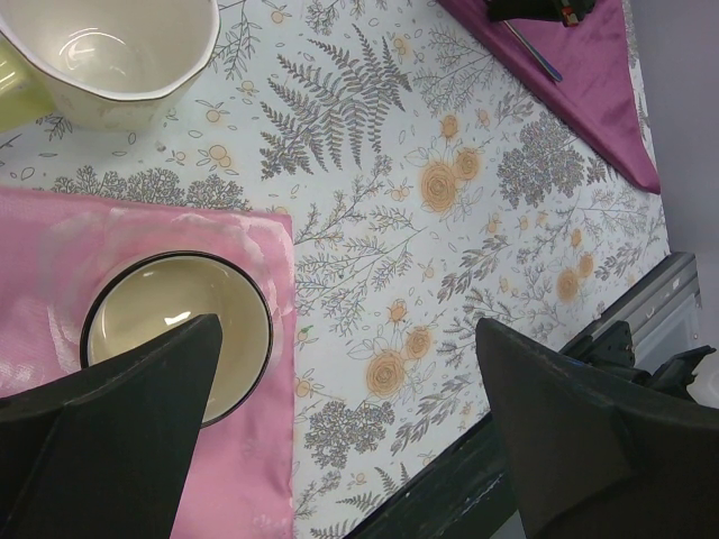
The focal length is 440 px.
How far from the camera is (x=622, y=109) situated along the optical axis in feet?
1.740

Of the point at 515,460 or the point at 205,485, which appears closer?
the point at 515,460

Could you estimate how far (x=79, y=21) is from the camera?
242 mm

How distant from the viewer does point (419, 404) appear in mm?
403

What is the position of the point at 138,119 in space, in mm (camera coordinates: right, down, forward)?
(-112, -82, 232)

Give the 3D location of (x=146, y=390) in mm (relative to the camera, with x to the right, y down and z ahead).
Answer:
(-45, 26, 97)

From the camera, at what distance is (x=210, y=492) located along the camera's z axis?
30.2 centimetres

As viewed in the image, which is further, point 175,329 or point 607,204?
point 607,204

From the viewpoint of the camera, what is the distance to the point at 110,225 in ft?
0.834

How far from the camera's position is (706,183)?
58.8 cm

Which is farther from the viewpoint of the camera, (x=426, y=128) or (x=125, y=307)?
(x=426, y=128)

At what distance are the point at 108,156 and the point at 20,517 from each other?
248mm

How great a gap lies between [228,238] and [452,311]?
22.4 cm

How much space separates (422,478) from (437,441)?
0.121 ft

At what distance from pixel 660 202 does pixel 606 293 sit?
17.0cm

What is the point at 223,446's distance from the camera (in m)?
0.302

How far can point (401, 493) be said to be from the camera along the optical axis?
1.324ft

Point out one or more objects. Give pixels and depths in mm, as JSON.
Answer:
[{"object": "pink placemat", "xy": [67, 237], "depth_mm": 244}, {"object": "cup", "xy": [135, 314], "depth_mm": 270}]
